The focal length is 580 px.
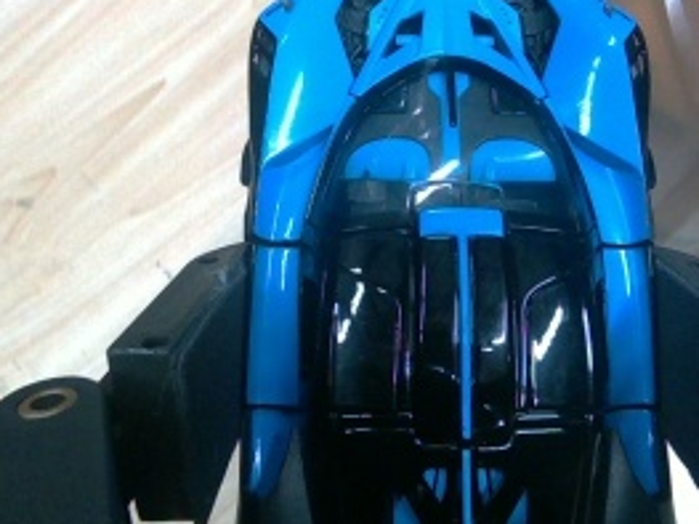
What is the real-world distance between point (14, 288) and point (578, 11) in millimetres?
290

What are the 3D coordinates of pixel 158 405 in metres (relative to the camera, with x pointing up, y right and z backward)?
(-0.017, -0.022, -0.068)

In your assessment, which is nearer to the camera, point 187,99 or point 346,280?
point 346,280

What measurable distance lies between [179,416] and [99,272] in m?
0.239

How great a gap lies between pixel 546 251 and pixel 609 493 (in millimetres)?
34

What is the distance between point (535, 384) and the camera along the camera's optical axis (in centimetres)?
7.7

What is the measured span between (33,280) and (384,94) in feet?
0.860

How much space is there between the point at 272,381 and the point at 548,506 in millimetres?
41

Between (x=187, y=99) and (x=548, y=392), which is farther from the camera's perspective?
(x=187, y=99)

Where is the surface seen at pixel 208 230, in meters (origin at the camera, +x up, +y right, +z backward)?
(0.015, -0.067, -0.283)

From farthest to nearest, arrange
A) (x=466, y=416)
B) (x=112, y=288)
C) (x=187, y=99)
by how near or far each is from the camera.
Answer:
1. (x=187, y=99)
2. (x=112, y=288)
3. (x=466, y=416)

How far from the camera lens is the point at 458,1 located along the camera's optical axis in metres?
0.086

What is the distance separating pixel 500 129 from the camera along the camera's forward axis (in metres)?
0.082

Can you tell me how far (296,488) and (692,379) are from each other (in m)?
0.056

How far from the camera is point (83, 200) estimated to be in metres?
0.300

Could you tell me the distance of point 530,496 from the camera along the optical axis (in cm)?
7.5

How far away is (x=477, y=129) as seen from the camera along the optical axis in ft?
0.270

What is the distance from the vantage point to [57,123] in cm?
31.7

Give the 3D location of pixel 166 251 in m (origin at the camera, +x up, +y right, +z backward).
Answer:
(0.005, -0.087, -0.283)

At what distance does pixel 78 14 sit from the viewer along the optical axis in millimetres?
339

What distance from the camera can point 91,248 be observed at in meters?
0.290

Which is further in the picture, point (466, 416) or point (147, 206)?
point (147, 206)

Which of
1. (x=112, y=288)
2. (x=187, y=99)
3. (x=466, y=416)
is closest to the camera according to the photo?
(x=466, y=416)
